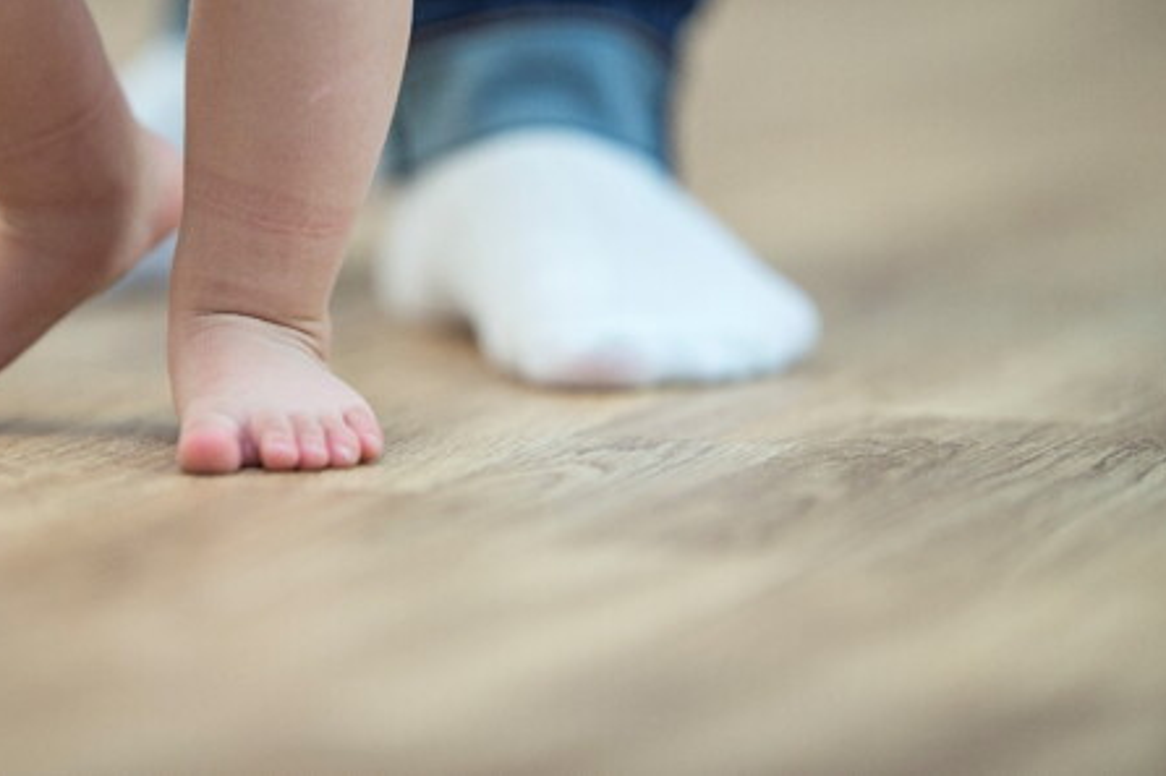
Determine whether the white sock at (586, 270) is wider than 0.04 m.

yes

